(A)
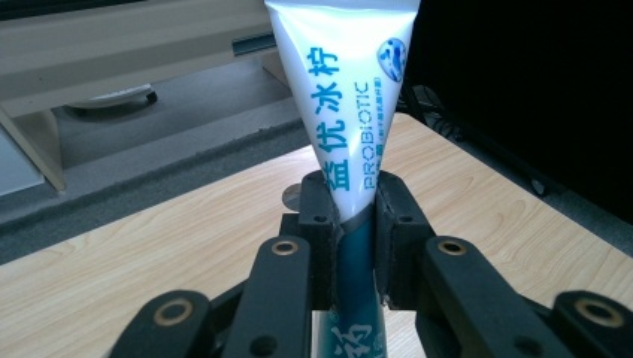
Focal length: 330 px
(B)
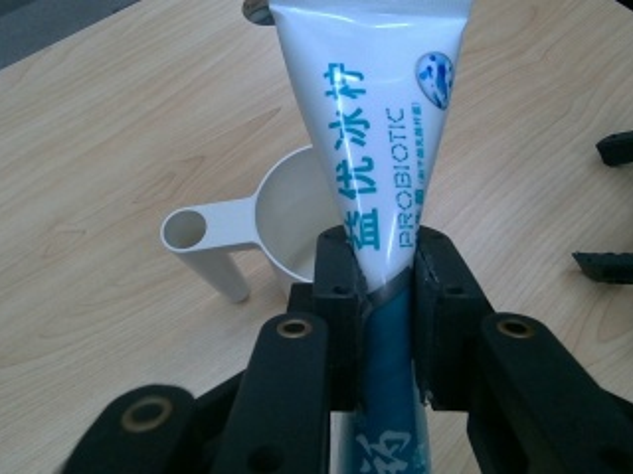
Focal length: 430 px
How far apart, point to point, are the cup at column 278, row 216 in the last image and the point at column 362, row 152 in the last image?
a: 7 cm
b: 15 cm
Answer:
b
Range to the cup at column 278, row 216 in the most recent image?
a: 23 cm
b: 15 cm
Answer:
a
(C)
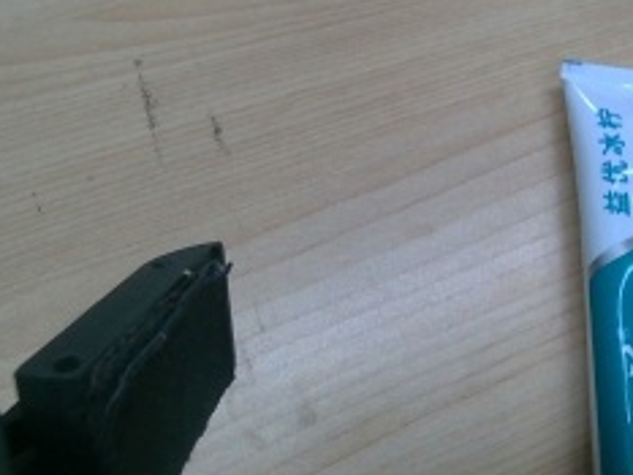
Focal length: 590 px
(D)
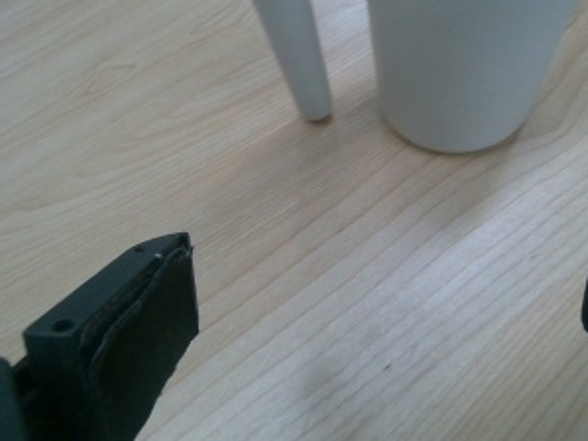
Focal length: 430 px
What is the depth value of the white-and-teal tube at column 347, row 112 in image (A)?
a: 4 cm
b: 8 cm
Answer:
b
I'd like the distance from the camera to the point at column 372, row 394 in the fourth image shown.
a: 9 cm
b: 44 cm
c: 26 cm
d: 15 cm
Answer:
d
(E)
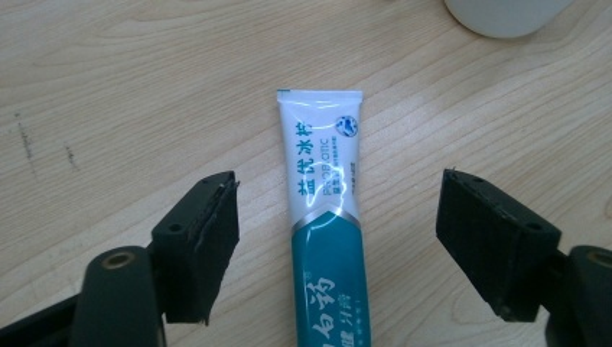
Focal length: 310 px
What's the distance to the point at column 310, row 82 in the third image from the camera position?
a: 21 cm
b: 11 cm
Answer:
a
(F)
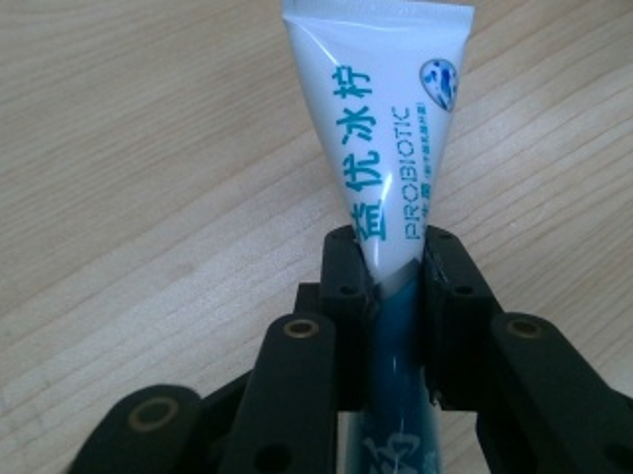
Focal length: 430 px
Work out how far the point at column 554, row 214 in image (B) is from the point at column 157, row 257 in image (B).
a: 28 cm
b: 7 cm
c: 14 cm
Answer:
a
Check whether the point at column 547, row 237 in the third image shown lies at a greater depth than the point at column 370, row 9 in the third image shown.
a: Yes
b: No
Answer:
b
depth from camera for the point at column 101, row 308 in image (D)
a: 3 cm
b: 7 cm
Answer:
b
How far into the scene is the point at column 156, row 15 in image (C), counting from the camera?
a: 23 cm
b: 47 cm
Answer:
a
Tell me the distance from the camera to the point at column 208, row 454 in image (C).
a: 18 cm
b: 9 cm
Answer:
a
